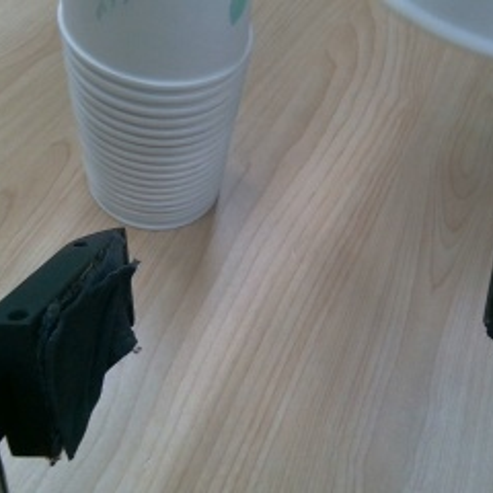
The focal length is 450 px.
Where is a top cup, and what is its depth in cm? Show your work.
Position in the image: (175, 42)
Edges: (66, 42), (247, 42)
Size in the image = 247 - 66 = 181 px
Real size: about 6.4 cm
Distance = focal length * real size / size in the image = 450 * 6.4 / 181 = 15.9 cm
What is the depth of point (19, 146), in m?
0.24
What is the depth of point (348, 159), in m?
0.29
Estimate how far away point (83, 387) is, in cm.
7.7
